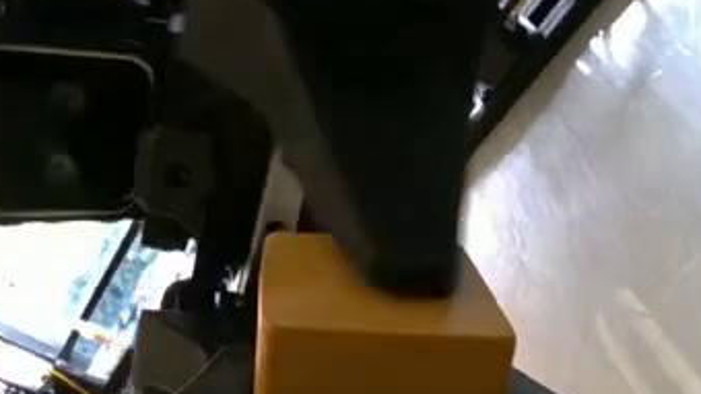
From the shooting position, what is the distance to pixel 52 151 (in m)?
0.160

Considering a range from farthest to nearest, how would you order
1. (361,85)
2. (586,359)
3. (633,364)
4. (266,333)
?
(586,359) → (633,364) → (361,85) → (266,333)

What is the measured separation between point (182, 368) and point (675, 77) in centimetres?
36.3

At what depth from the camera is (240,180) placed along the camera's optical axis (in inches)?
6.65

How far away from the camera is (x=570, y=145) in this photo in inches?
18.55

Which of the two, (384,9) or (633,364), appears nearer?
(384,9)

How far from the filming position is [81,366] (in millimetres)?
2350

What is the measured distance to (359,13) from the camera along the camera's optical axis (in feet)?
0.422

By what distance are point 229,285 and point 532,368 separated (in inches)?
10.18

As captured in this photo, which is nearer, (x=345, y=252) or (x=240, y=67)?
(x=345, y=252)

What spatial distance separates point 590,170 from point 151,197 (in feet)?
1.101

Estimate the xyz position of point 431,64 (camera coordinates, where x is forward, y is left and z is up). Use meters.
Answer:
(0.127, -0.014, 0.024)

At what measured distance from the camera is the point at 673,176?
0.375 metres

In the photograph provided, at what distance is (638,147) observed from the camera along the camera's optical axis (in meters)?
0.412

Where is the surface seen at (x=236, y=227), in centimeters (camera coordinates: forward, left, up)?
(17.2, 3.0, -0.8)

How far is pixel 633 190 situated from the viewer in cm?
39.3

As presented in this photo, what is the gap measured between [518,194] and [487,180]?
1.99 inches

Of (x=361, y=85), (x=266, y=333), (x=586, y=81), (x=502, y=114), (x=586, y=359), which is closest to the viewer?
(x=266, y=333)

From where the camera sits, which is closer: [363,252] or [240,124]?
[363,252]

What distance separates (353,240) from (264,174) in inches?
3.25

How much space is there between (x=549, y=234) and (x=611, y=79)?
4.52 inches

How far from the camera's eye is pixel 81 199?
166 millimetres

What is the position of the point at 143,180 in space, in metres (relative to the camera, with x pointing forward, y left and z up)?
(0.167, 0.053, 0.004)
